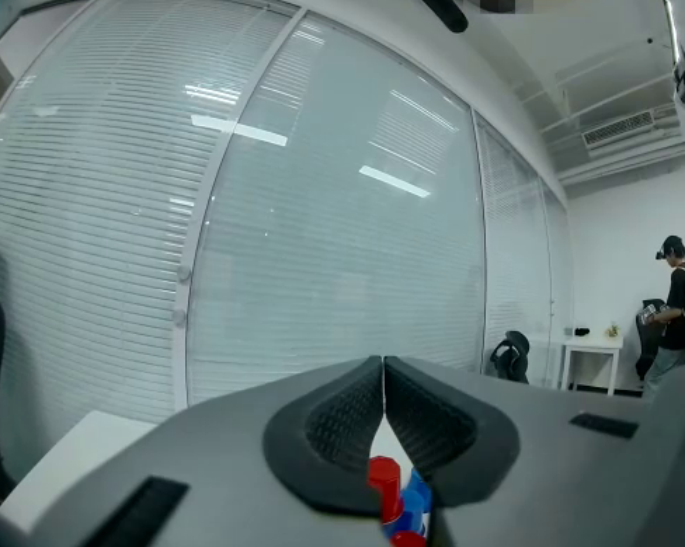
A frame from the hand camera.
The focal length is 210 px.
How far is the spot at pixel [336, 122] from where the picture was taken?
60.3 centimeters
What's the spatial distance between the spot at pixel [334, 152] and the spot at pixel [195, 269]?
50.5 centimeters
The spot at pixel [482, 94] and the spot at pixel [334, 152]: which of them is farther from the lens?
the spot at pixel [482, 94]
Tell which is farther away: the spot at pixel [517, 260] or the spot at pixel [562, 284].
the spot at pixel [562, 284]
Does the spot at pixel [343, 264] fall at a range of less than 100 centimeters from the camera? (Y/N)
Y
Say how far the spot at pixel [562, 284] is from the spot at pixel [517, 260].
118.5 centimeters
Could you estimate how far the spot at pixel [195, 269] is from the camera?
45.9 centimeters
